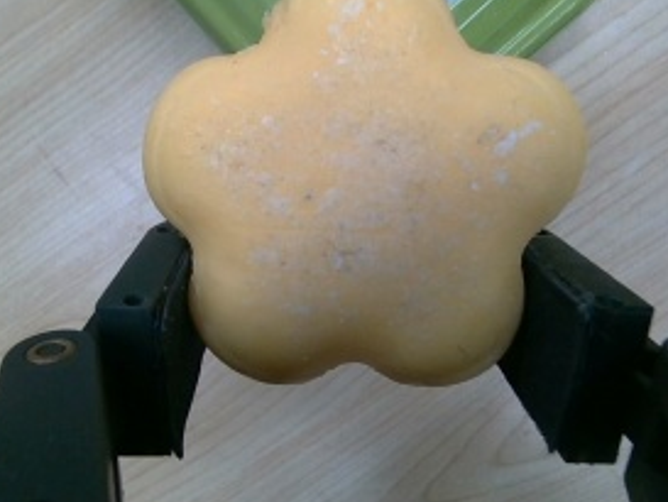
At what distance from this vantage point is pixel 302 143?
0.225ft

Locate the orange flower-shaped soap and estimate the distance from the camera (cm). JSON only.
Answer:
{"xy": [365, 179], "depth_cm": 6.9}

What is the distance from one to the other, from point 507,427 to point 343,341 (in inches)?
5.10

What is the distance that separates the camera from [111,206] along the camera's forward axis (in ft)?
0.586

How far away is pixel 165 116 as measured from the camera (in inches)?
2.76

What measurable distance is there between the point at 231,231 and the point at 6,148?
151 mm

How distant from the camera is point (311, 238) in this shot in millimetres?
71

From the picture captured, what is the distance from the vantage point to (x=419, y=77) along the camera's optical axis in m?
0.068

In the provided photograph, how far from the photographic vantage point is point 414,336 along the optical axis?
77 mm

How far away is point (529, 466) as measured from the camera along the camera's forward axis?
18.5cm

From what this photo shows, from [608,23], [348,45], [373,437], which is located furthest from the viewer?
[373,437]

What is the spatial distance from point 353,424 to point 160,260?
0.124 meters

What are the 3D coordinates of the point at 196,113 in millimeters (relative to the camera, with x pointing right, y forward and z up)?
(-18, 69, 18)

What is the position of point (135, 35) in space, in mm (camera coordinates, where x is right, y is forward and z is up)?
(-66, 171, 72)

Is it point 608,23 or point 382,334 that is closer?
point 382,334

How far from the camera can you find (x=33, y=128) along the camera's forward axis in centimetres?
17.6

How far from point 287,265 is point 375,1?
3.6cm
